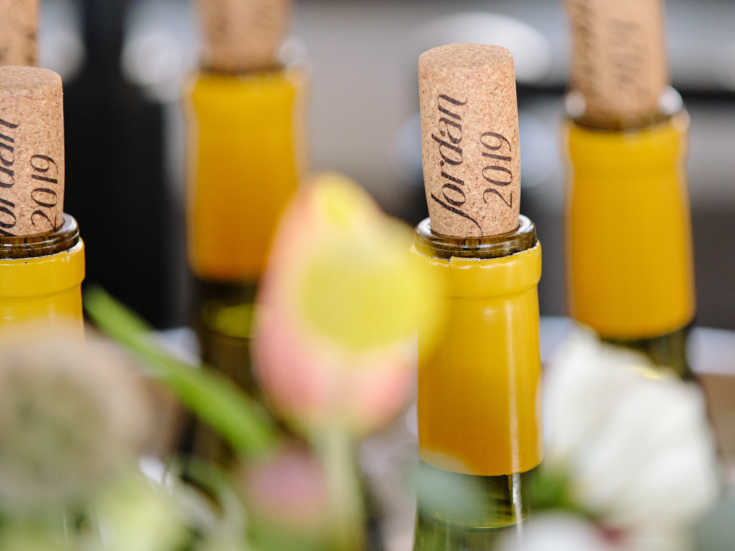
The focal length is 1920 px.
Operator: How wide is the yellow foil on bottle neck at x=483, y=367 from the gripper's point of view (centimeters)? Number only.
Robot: 2.9
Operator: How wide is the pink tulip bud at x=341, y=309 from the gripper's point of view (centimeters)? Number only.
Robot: 3.6
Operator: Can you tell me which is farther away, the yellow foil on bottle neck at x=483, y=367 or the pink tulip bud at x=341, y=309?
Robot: yellow foil on bottle neck
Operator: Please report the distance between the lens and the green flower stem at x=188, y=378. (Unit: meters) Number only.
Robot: 0.380
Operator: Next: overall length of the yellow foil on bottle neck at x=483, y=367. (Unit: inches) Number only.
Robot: 2.0
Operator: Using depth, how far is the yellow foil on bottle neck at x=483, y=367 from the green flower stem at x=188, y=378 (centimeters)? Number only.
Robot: 9.8
